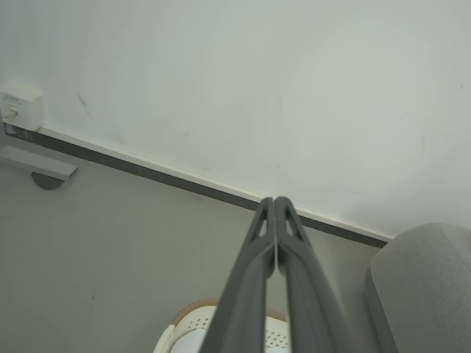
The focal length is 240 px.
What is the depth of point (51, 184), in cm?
58.2
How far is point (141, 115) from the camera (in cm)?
63.6
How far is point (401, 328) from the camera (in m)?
0.53
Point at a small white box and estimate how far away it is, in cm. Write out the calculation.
Location: (21, 106)
Opposite edges: (19, 83), (23, 128)
Apparent size = √((23 − 19)² + (128 − 83)²) = 45 px
Real size ≈ 11.0 cm
Depth = focal length × real size / apparent size = 240 × 11.0 / 45 = 58.7 cm
